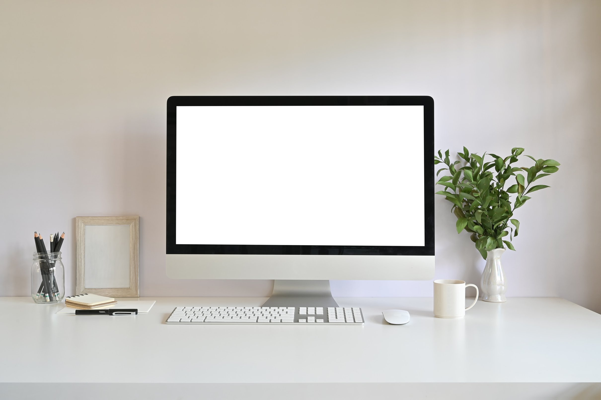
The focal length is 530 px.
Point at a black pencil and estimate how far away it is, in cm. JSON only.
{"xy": [43, 266], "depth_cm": 135.3}
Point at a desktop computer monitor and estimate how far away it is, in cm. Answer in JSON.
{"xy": [300, 190], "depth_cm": 127.1}
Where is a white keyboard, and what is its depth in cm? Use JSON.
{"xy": [264, 316], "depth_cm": 115.9}
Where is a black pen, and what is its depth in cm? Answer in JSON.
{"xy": [107, 311], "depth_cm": 122.7}
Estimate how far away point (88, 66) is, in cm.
144.4
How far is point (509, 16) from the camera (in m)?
1.427
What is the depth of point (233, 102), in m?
1.272
